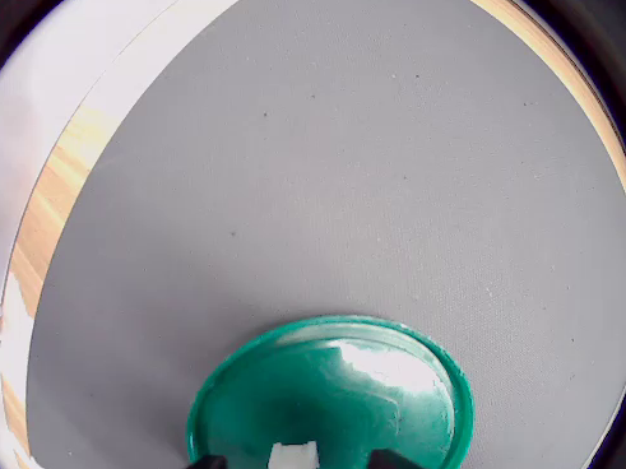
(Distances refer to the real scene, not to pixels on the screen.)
The spot at pixel (255, 182) and the spot at pixel (380, 40) are 69 millimetres apart.
The estimated distance from the spot at pixel (553, 222) to the spot at pixel (508, 442) is 86 millimetres.
The distance from the camera to the spot at pixel (380, 40) is 102 millimetres.
The photo places the spot at pixel (125, 316) at a depth of 94 millimetres.
